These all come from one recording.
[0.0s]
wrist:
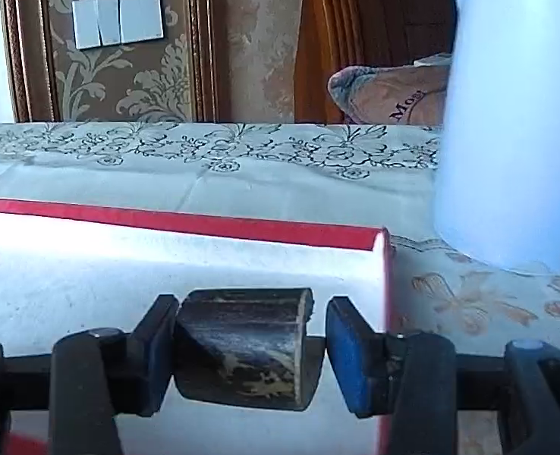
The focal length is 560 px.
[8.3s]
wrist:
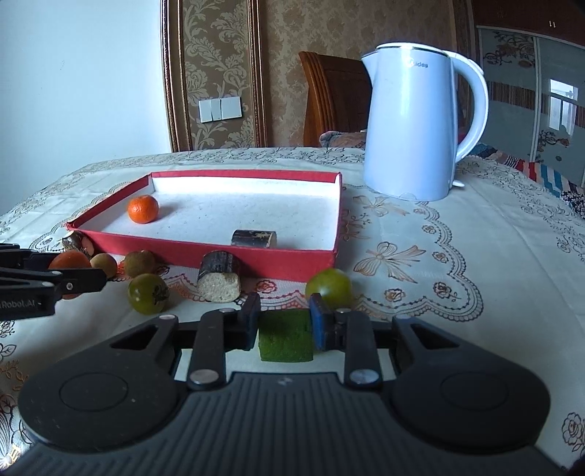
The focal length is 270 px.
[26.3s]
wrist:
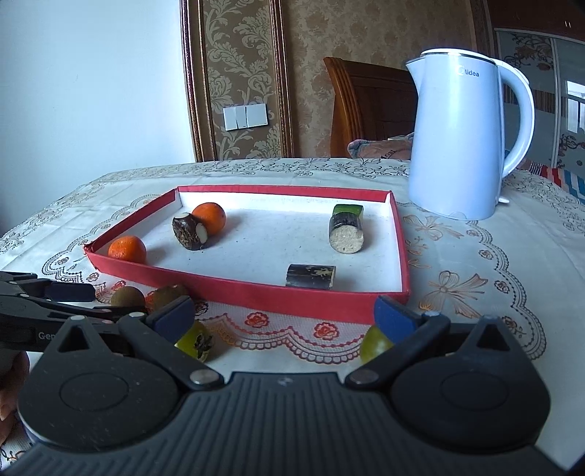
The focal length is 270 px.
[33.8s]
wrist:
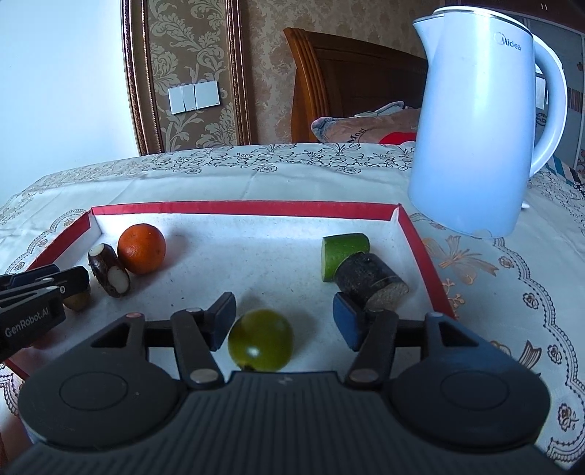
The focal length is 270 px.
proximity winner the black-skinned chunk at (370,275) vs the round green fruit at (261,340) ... The round green fruit
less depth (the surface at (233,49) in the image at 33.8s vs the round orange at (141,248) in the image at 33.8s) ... The round orange at (141,248) in the image at 33.8s
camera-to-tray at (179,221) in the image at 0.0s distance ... 36 cm
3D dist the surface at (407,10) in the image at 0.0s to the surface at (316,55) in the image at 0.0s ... 28 cm
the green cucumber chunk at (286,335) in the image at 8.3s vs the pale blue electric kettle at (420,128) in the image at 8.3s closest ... The green cucumber chunk
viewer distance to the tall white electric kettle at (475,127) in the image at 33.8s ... 19 cm
